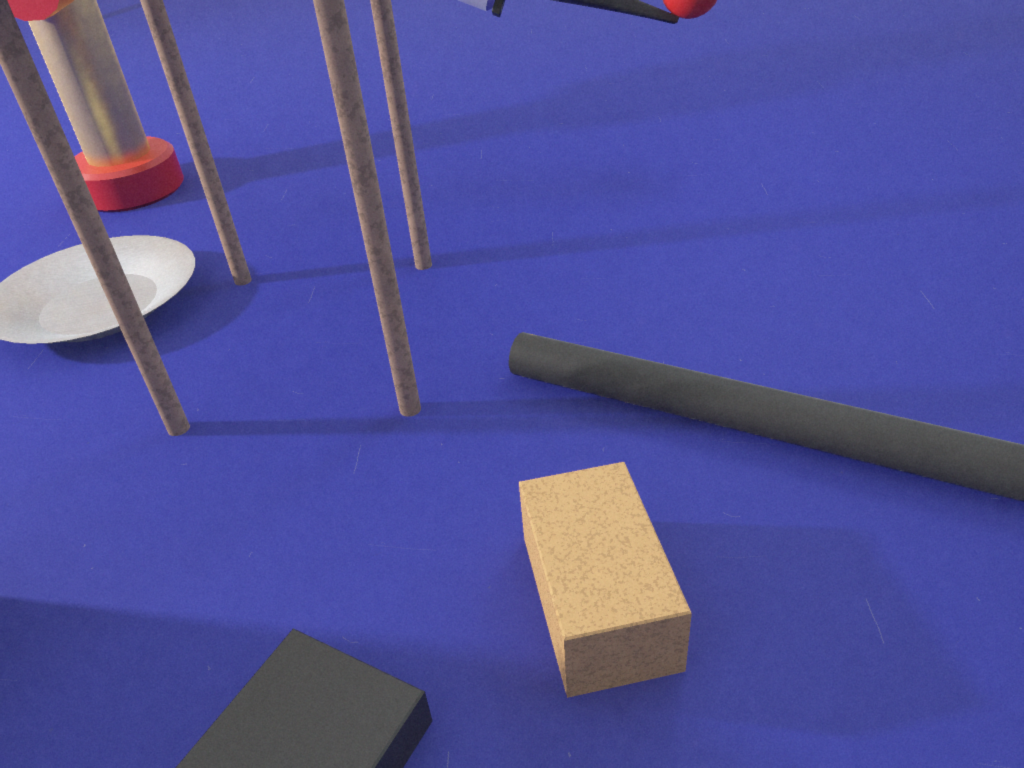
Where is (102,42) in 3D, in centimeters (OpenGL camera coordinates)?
(-32.6, 27.2, -63.7)

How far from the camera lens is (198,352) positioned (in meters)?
0.510

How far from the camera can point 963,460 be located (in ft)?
1.178

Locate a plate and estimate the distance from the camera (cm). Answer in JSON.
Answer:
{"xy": [76, 293], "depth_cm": 57.4}

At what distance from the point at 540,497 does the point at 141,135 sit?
550mm

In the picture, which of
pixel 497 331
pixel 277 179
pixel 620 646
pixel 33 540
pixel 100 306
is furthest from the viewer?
pixel 277 179

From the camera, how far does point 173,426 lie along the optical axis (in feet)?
1.450

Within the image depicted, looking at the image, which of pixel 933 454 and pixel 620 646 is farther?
pixel 933 454

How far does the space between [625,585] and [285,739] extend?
5.18 inches

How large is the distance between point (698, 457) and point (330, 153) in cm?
51.3

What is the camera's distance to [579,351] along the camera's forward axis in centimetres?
43.7

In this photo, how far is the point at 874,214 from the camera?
586 mm

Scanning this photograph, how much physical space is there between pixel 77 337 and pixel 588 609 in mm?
380

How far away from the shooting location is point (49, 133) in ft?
1.118

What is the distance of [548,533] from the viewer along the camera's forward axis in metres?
0.320

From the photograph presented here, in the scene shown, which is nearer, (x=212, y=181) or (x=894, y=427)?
(x=894, y=427)

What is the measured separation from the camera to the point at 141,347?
0.409 metres

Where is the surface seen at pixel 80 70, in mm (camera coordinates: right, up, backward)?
(-341, 248, -633)
